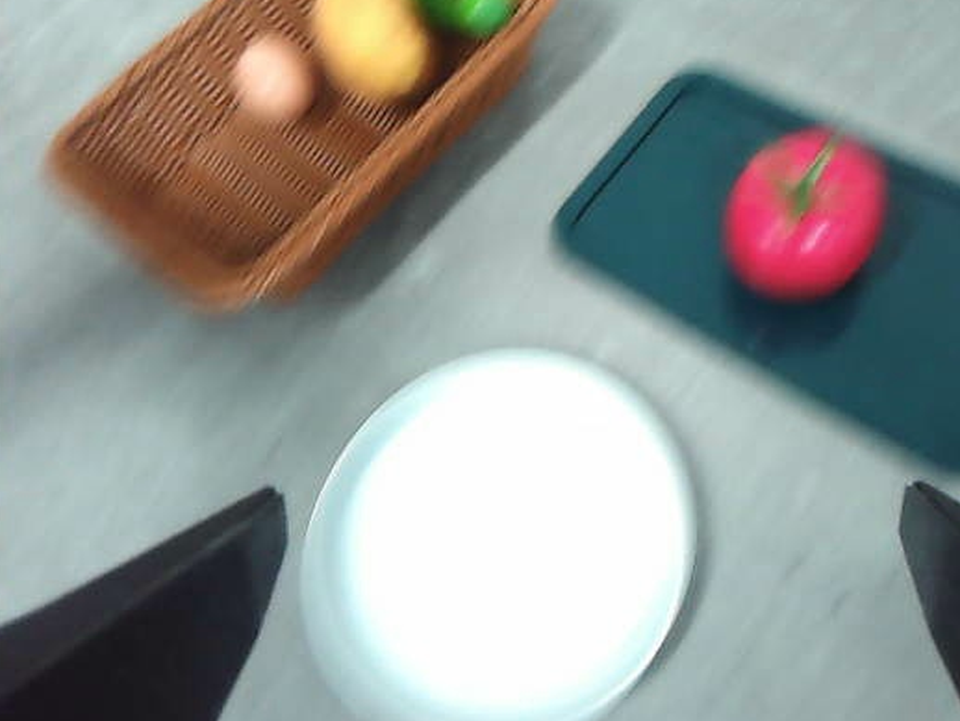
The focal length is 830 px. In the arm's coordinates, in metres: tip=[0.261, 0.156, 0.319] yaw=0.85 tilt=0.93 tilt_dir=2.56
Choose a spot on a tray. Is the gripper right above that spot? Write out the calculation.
Tray: pixel (938, 345)
Where the gripper would land: (705, 717)
Offset right in the image: about 0.130 m
Offset up in the image: about 0.172 m
Image right, in the arm's axes = (cos(yaw), sin(yaw)) = (cos(0.85), sin(0.85)) = (0.660, 0.751)
Image up, in the arm's axes = (-sin(yaw), cos(yaw)) = (-0.751, 0.660)
Move = offset right * image right + offset up * image up = 0.130 * (0.660, 0.751) + 0.172 * (-0.751, 0.660) = (-0.043, 0.211) m
Target = tip + move = (0.261, 0.156) + (-0.043, 0.211) = (0.218, 0.367) m
Length of the move = sqrt((-0.043)^2 + 0.211^2) = 0.215 m
Lined up (within 0.02 m)? 0.215 >= 0.02, so no
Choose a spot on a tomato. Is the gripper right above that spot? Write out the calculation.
Tomato: pixel (807, 202)
Where the gripper would land: (705, 717)
Offset right in the image: about 0.066 m
Offset up in the image: about 0.216 m
Image right, in the arm's axes = (cos(yaw), sin(yaw)) = (cos(0.85), sin(0.85)) = (0.660, 0.751)
Image up, in the arm's axes = (-sin(yaw), cos(yaw)) = (-0.751, 0.660)
Move = offset right * image right + offset up * image up = 0.066 * (0.660, 0.751) + 0.216 * (-0.751, 0.660) = (-0.119, 0.192) m
Target = tip + move = (0.261, 0.156) + (-0.119, 0.192) = (0.142, 0.348) m
Length of the move = sqrt((-0.119)^2 + 0.192^2) = 0.226 m
Lined up (within 0.02 m)? 0.226 >= 0.02, so no
